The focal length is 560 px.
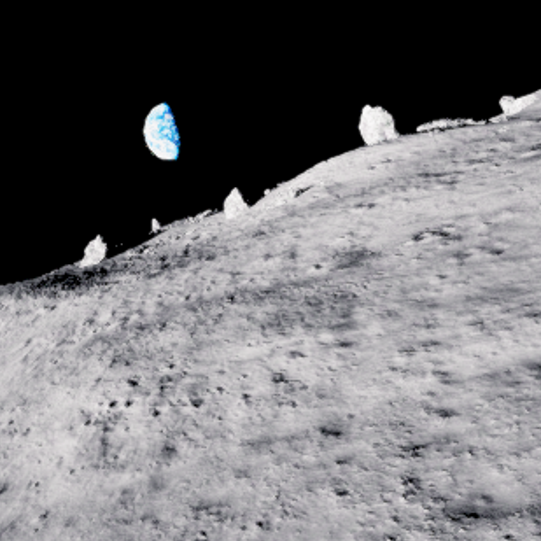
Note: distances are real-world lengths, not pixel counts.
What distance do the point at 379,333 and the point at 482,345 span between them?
3509 millimetres

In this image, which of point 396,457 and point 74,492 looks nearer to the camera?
point 396,457

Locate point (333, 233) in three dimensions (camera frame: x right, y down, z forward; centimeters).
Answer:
(325, -165, 2875)

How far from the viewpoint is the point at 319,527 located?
25.0ft

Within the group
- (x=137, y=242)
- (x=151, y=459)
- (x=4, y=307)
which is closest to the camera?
(x=151, y=459)

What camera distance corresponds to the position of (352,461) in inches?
358

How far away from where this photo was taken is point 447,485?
7.27 metres

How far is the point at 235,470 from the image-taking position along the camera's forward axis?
1079 cm

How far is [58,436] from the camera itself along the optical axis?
58.8ft

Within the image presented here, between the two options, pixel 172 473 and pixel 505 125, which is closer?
pixel 172 473

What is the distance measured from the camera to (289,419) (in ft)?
39.3

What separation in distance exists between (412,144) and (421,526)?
38.3m

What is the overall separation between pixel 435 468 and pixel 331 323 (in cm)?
898

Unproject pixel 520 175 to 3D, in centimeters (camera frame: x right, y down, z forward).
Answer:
(1052, -383, 2357)

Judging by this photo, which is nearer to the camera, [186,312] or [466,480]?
[466,480]

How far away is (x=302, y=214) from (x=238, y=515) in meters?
30.9

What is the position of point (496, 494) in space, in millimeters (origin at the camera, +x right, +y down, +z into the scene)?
(2935, 2899, 6622)

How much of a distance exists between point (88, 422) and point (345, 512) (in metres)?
12.4

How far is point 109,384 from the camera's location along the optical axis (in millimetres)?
21086

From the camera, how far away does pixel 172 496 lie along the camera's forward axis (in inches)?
428

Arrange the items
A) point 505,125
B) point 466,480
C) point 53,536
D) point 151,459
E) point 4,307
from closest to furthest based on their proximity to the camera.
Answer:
point 466,480 → point 53,536 → point 151,459 → point 505,125 → point 4,307

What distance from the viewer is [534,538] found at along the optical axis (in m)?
5.61

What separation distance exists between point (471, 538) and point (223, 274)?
2580 centimetres
